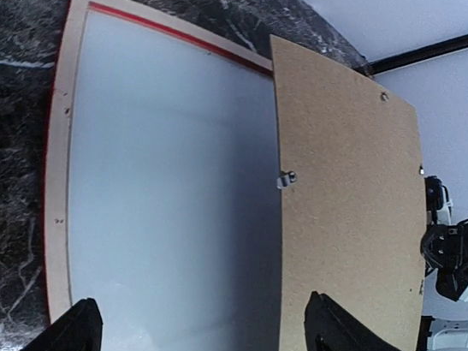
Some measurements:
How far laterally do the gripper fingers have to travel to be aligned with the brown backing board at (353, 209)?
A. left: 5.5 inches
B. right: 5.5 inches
B
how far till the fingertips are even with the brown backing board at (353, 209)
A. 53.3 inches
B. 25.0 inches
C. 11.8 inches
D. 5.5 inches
D
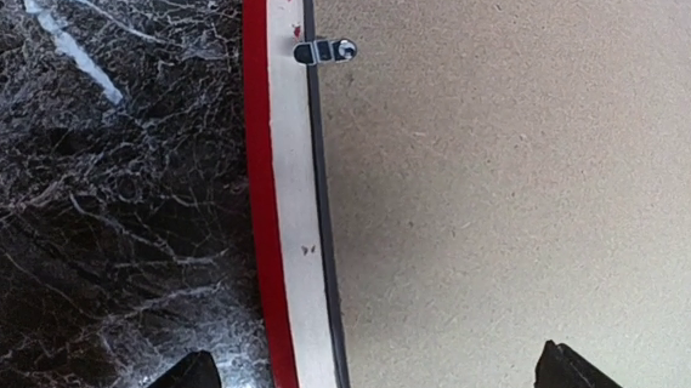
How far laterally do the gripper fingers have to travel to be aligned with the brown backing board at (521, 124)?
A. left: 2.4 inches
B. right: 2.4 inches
B
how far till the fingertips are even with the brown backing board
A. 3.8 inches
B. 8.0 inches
A
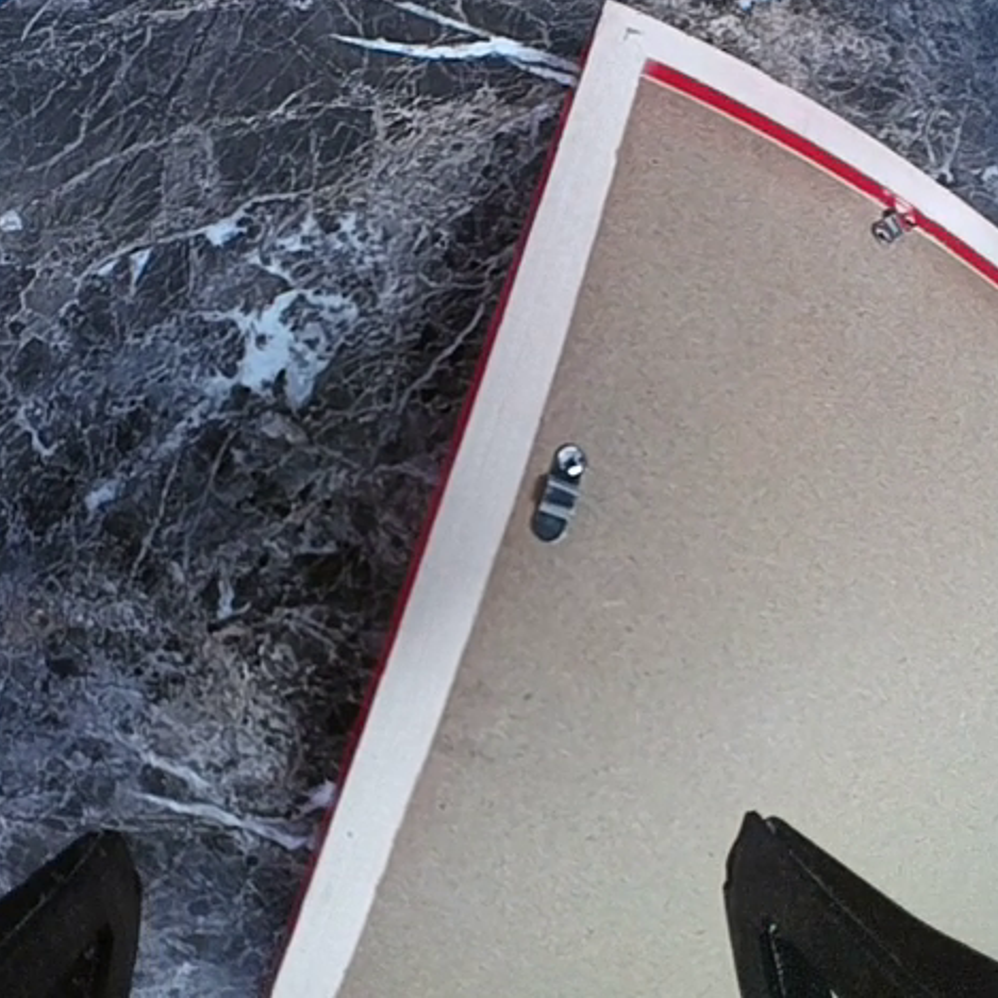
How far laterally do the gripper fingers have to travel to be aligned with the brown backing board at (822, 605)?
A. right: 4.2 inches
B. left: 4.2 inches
A
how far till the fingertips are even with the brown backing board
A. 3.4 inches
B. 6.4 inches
A
